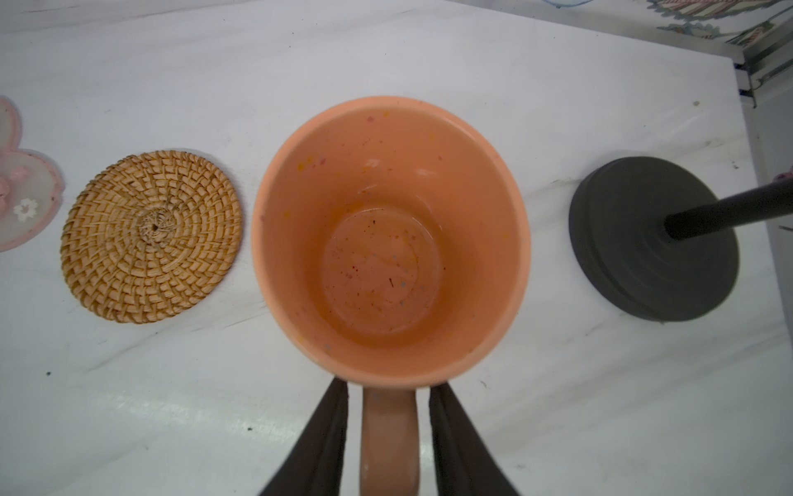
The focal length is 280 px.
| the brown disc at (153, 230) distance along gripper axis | 9.8 cm |
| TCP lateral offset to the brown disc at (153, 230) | left by 15.3 cm |
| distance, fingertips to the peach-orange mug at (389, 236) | 9.2 cm |
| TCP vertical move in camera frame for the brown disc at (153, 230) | up |
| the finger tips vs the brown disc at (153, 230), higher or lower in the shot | lower |
